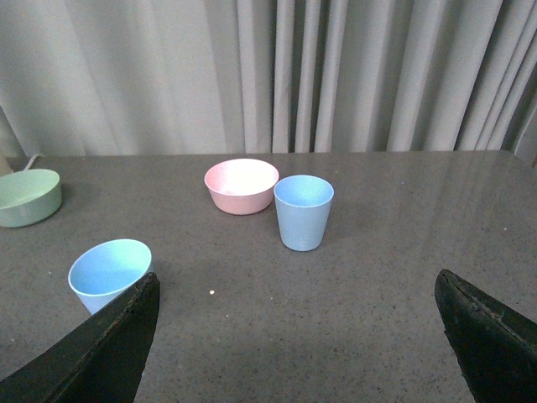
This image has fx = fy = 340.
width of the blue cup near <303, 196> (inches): 2.6
